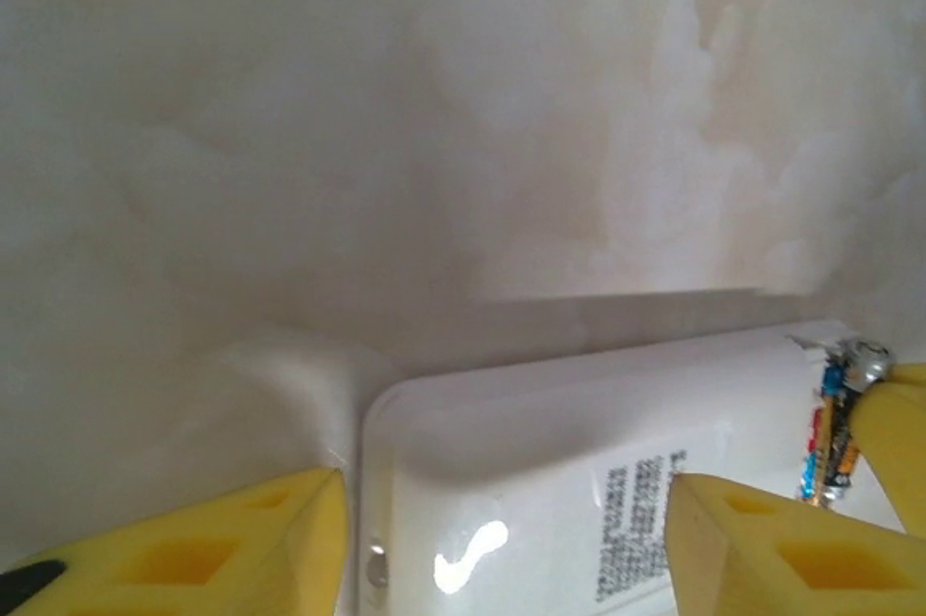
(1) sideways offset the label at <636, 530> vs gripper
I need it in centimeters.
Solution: Right: 2.3 cm
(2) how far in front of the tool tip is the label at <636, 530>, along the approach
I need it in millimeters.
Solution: 11 mm
